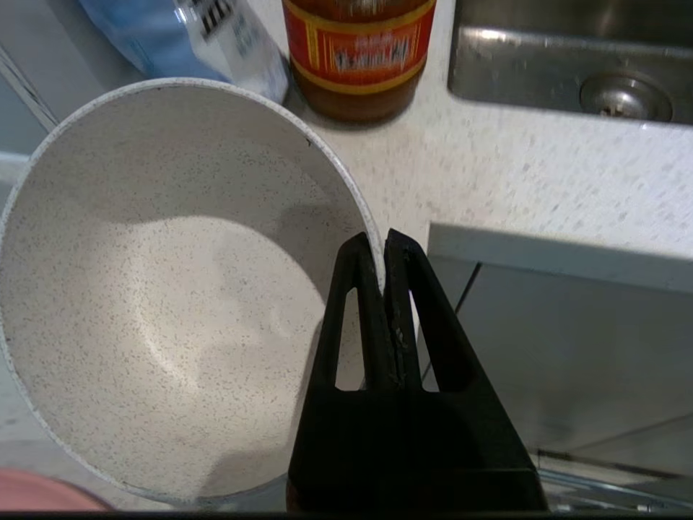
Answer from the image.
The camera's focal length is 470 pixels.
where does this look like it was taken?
it looks like a kitchen, with a pale speckled countertop.
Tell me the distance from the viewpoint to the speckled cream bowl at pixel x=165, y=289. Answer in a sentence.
Its depth is about 19.2 cm.
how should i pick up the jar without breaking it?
grip it firmly, keep it upright
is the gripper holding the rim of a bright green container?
no, the container it's gripping is cream with small speckles.
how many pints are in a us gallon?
8 pints
